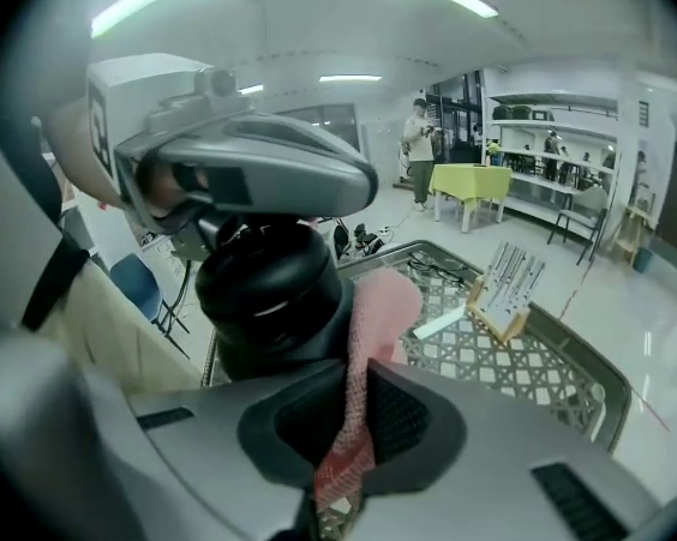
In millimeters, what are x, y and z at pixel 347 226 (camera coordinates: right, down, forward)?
(128, -659, 2637)

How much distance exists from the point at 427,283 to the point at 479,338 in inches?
6.44

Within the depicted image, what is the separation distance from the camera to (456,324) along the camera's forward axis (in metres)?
0.27

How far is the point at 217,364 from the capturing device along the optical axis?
0.987ft

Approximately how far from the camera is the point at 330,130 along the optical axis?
13.860ft

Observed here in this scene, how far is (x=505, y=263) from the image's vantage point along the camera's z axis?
0.687 ft

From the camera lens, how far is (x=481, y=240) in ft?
5.28

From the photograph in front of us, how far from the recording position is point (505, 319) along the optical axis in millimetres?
205

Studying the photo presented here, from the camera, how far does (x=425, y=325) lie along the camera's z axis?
0.946ft

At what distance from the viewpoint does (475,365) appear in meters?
0.20

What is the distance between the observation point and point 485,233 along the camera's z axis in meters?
1.71

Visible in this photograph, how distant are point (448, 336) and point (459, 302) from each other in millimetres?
86

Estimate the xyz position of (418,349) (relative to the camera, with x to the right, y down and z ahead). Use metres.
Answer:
(0.124, 0.126, 0.256)

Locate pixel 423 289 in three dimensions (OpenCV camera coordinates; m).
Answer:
(0.181, 0.042, 0.361)
